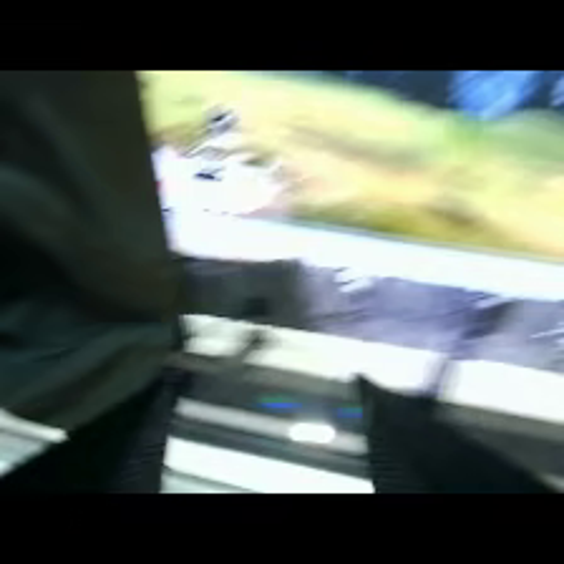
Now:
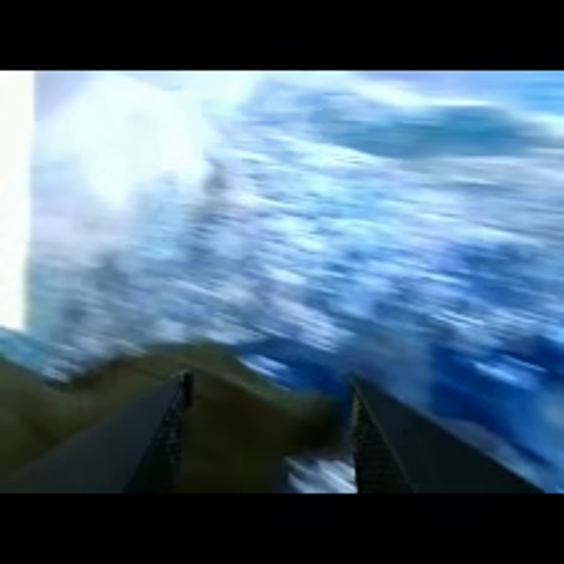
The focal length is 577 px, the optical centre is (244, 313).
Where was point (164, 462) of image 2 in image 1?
on the gripper
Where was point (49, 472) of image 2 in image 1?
on the gripper
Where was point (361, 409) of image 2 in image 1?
on the gripper
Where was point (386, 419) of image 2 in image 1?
on the gripper
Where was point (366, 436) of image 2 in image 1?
on the gripper
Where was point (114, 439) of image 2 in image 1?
on the gripper
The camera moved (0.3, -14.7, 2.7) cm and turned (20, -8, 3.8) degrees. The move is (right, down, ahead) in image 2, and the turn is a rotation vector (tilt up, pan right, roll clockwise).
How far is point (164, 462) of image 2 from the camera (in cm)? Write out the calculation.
In image 1: it moves with the camera, so can't triangulate
Estimated depth ≈ 14.0 cm
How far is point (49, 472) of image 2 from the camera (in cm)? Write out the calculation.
In image 1: it moves with the camera, so can't triangulate
Estimated depth ≈ 10.5 cm
